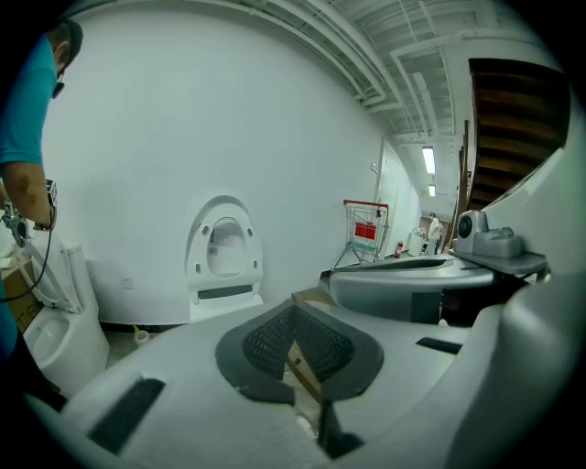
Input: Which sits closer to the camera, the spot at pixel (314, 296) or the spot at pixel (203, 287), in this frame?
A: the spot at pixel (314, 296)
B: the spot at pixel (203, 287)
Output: B: the spot at pixel (203, 287)
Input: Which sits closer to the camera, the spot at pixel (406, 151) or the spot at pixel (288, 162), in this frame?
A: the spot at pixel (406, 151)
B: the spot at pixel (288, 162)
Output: B: the spot at pixel (288, 162)
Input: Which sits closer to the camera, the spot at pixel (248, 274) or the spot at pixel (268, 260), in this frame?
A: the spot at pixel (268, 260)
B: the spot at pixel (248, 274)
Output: B: the spot at pixel (248, 274)
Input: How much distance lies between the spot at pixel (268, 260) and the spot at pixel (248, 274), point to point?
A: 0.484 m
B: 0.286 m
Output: B: 0.286 m
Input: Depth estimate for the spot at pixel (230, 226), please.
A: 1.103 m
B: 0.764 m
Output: B: 0.764 m
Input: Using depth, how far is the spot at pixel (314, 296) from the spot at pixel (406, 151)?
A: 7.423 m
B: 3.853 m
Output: B: 3.853 m
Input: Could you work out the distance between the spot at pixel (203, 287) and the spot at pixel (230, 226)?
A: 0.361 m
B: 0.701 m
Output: A: 0.361 m
